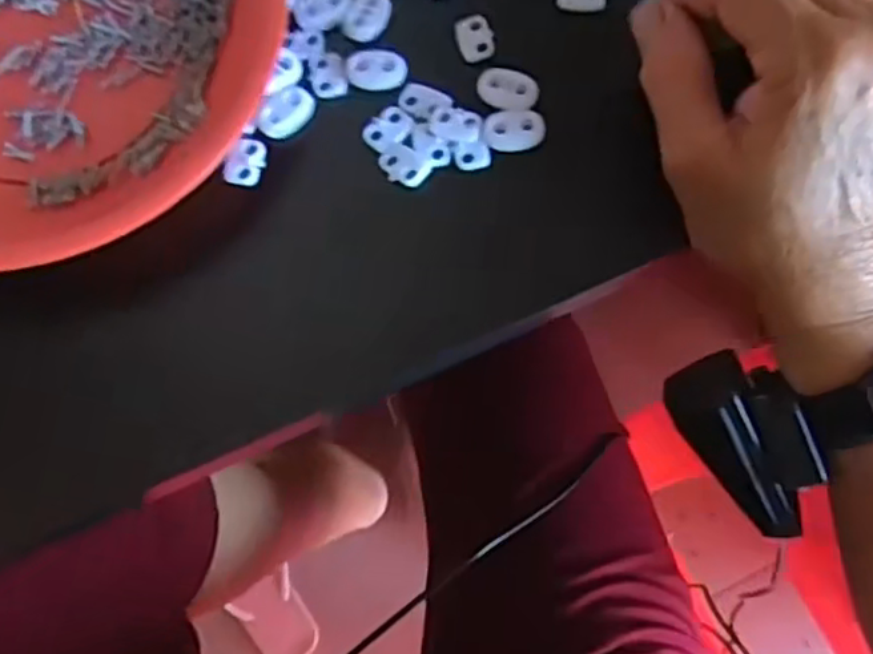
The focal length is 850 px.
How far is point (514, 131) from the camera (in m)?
0.31
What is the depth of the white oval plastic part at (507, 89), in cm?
31.9
